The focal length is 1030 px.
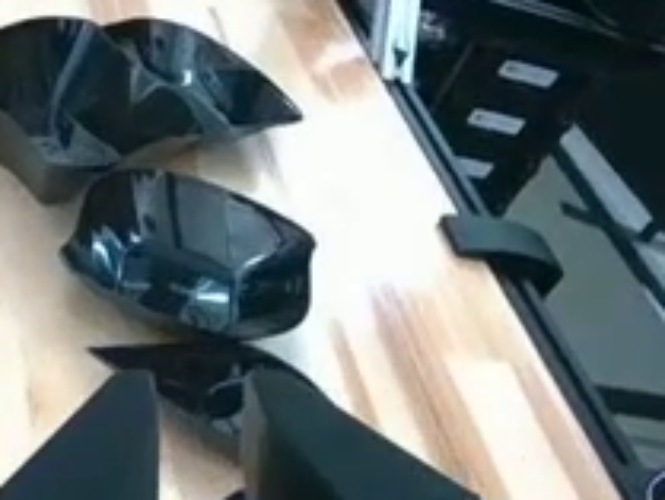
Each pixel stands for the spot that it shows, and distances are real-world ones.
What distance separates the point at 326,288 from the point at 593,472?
0.123 meters

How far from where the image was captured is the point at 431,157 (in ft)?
1.859

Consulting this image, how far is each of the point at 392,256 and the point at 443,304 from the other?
31 mm

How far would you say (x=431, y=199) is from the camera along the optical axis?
533 millimetres

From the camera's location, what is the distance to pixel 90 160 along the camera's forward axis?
0.397 meters

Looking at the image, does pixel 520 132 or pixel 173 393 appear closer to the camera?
pixel 173 393

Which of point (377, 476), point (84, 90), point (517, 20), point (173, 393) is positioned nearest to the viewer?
point (377, 476)

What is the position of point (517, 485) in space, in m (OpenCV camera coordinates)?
(0.064, 0.086, 0.397)

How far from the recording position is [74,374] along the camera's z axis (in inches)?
13.13

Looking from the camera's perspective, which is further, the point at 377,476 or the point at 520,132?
the point at 520,132

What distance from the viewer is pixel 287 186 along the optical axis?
48.4cm

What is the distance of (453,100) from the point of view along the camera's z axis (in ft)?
2.507

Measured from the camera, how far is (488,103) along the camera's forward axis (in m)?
0.776

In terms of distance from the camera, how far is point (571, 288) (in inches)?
88.28

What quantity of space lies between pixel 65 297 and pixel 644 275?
2.139 m

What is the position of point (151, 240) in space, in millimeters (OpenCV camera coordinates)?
(-66, -3, 372)

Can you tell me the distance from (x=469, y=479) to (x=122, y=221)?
15.5 centimetres

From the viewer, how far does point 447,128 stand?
782 mm

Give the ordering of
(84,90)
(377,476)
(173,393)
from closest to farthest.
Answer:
(377,476)
(173,393)
(84,90)

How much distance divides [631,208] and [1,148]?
228.5 centimetres

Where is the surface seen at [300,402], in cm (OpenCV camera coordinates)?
(-0.3, 1.4, 9.8)

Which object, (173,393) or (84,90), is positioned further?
(84,90)

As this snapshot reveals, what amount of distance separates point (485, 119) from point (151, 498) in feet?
2.376
